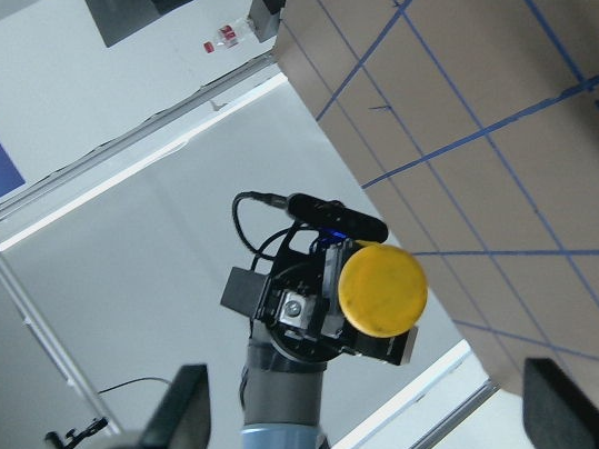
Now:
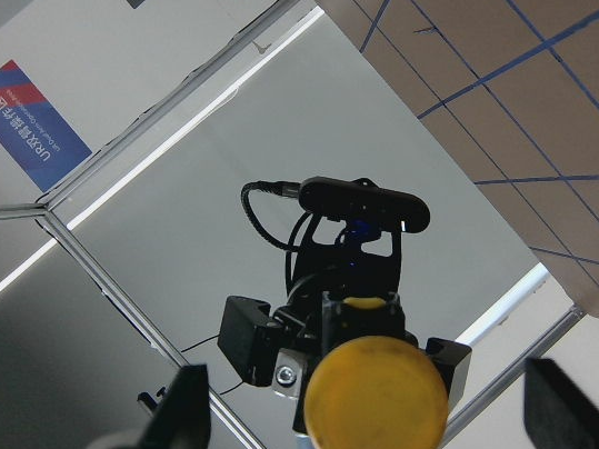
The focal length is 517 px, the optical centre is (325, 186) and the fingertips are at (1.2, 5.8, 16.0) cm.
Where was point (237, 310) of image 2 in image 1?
[245, 272]
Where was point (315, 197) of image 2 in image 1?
[301, 206]
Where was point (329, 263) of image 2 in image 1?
[306, 261]
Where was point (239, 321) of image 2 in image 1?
[249, 276]
